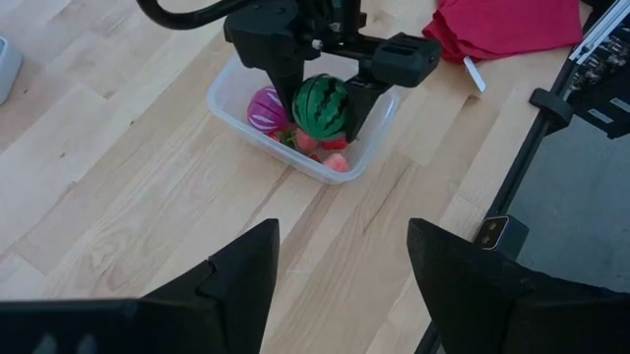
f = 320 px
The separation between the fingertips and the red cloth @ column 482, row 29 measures 44.7cm.
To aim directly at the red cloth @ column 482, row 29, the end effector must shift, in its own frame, up.
